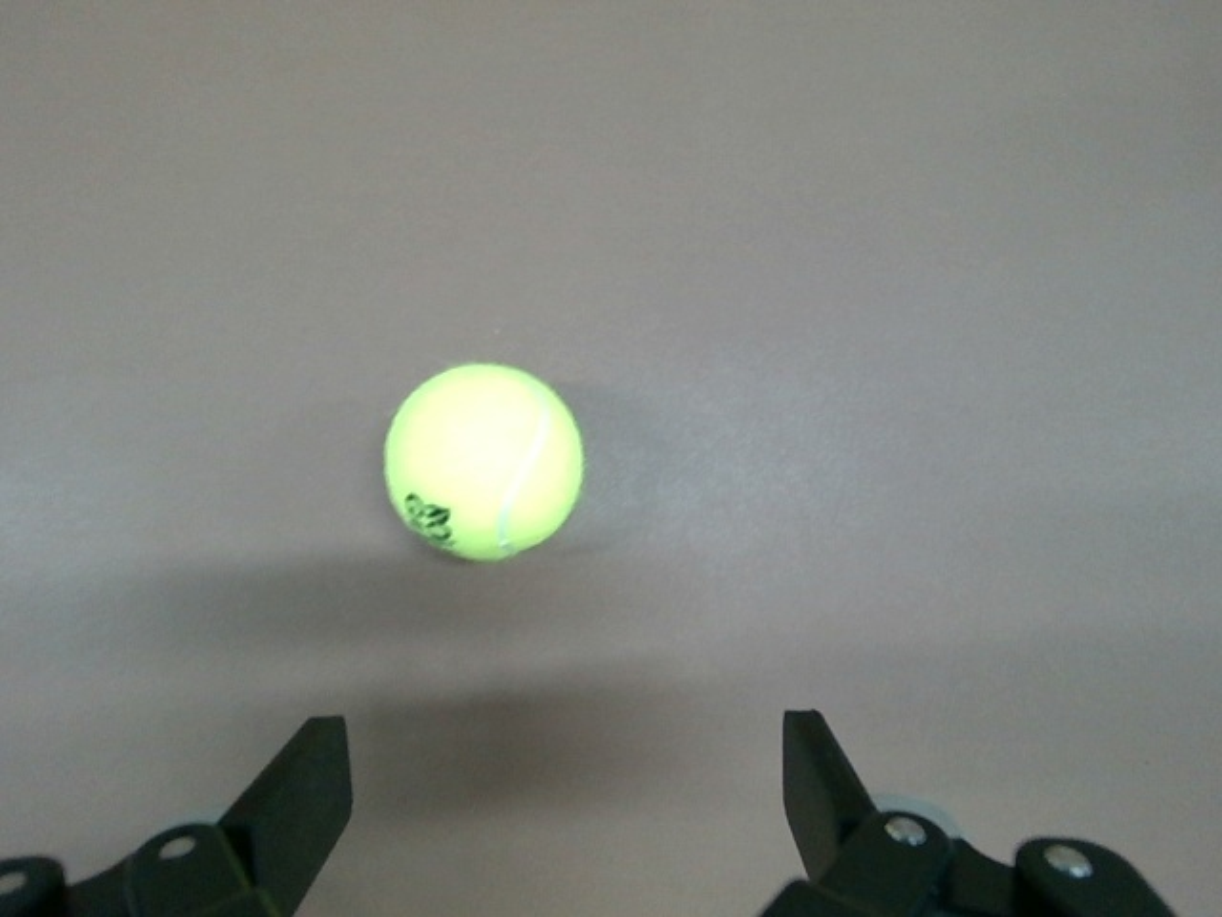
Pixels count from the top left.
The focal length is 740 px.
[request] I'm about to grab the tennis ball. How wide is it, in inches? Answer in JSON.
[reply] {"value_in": 2.5}
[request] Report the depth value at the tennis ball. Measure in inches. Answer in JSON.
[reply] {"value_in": 9.2}
